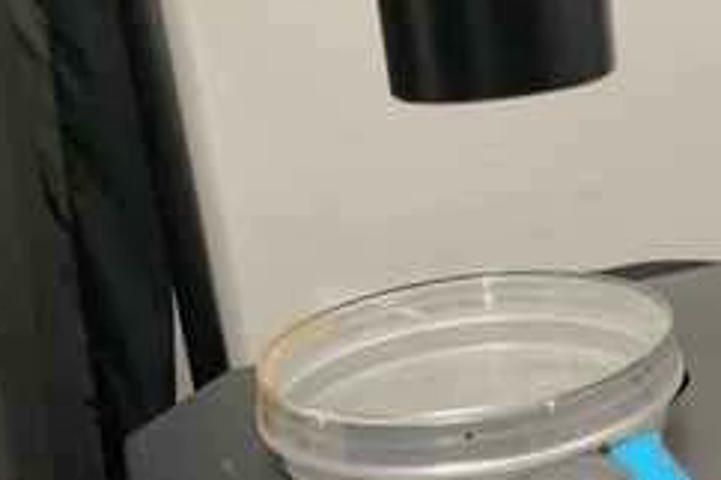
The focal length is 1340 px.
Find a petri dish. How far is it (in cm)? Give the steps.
Location: (412, 398)
Edge pixels: (259, 432), (675, 339)
Apparent size = √((675 − 259)² + (432 − 339)²) = 426 px
Physical size ≈ 8.4 cm
Depth = focal length × physical size ÷ apparent size = 1340 × 8.4 ÷ 426 = 26.4 cm
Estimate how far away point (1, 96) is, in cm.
87.3
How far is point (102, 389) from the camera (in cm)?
101.1
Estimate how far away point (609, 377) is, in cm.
25.4
